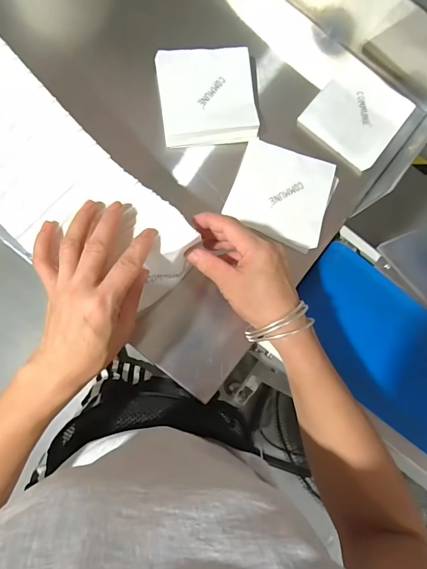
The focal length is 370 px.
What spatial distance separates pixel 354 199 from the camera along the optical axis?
49.1 cm

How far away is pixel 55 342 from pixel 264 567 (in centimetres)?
21.1

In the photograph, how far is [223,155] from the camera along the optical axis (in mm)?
473

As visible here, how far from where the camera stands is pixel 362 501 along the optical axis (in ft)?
1.02

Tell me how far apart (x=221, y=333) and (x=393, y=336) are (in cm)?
22.9

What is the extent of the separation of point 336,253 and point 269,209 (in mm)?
112

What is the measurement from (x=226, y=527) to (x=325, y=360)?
0.17 metres

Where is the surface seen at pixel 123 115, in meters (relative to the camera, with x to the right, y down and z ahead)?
(-0.120, -0.226, 0.491)

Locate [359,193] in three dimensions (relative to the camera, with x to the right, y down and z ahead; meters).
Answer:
(0.195, -0.121, 0.493)

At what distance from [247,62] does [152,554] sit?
51.9 cm

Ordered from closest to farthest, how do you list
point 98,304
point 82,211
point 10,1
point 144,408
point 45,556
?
1. point 45,556
2. point 98,304
3. point 82,211
4. point 144,408
5. point 10,1

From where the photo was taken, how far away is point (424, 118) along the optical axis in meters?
0.51

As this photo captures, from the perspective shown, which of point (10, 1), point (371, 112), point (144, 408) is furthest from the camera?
point (10, 1)

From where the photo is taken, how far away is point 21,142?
1.114ft

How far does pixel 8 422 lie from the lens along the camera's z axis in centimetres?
29.2

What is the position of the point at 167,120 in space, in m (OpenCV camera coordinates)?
(-0.058, -0.206, 0.463)

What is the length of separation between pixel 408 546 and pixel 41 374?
1.053ft

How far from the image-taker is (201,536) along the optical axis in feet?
0.69

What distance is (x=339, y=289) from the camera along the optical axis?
47.8 cm

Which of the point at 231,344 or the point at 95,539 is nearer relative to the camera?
the point at 95,539

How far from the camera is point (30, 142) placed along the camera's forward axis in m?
0.34

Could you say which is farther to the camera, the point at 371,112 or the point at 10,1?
the point at 10,1
